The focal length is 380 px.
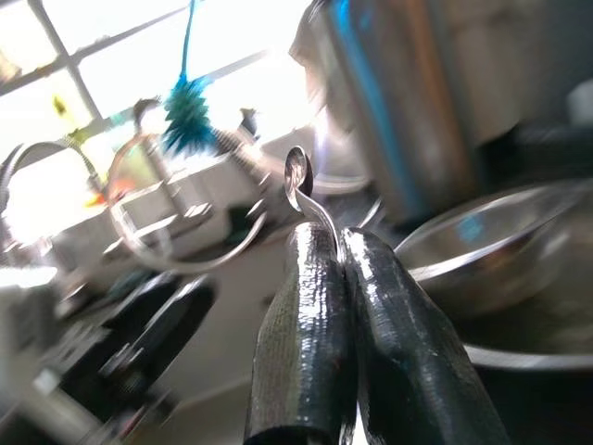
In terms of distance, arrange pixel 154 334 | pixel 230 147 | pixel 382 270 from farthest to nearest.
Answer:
pixel 230 147 > pixel 154 334 > pixel 382 270

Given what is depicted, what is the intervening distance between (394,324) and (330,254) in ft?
0.075

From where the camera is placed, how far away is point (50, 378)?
192mm

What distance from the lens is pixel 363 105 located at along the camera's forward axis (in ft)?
1.179

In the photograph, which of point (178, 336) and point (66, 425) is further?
point (178, 336)

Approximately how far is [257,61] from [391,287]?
595 mm

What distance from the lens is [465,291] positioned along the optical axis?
20.1 cm

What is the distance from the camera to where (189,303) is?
25.4 cm

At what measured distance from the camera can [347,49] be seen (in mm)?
347

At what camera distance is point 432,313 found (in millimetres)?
63

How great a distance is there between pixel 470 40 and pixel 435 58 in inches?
5.61

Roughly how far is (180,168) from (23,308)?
1.422ft

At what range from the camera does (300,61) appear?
0.465 m

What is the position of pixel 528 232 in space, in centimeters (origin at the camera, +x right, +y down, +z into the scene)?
(12.4, 0.9, 19.5)

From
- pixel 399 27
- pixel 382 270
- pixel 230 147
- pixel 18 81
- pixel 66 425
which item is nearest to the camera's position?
pixel 382 270

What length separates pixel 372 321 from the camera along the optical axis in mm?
62

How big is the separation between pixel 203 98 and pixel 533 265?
0.351 m

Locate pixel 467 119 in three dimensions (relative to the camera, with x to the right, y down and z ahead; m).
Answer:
(0.163, -0.091, 0.349)

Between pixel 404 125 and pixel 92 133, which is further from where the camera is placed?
pixel 92 133

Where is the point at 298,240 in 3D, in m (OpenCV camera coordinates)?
(0.001, 0.006, 0.086)

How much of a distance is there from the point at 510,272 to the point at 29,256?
0.699 meters

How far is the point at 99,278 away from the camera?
62.1cm

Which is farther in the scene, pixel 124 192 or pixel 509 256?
pixel 124 192
